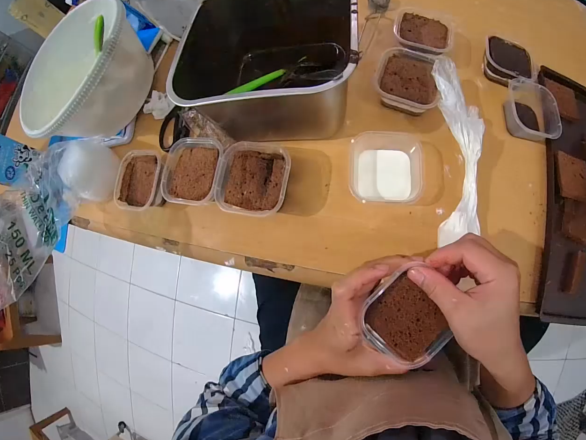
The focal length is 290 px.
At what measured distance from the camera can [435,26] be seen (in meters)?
0.282

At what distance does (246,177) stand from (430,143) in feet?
0.704

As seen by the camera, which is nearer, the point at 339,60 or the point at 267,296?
the point at 339,60

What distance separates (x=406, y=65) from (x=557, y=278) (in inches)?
12.47

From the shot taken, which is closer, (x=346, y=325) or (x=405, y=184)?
(x=346, y=325)

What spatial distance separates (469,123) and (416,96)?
6.7cm

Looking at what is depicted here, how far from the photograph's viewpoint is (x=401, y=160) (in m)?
0.303

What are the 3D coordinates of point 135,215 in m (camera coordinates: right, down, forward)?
(-0.234, -0.010, 0.379)

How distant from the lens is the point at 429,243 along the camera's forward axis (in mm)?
294

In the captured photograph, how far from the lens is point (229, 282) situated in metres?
1.124

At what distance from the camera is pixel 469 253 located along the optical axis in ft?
0.577

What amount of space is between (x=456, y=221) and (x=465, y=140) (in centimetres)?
8.6

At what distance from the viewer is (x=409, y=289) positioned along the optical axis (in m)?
0.218

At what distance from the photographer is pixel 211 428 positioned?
0.225 meters

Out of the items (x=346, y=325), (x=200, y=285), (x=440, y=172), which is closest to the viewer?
(x=346, y=325)

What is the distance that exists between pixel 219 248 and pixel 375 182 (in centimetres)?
20.0

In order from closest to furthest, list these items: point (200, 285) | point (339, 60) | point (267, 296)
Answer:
point (339, 60) < point (267, 296) < point (200, 285)

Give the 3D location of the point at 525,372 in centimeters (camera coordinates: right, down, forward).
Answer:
(20.6, 13.7, 16.7)

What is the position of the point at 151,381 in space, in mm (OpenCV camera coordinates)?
(-731, 767, 1136)

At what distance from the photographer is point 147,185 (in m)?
0.330

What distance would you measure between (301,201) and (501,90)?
0.315 meters

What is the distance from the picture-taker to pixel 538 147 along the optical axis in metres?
0.269
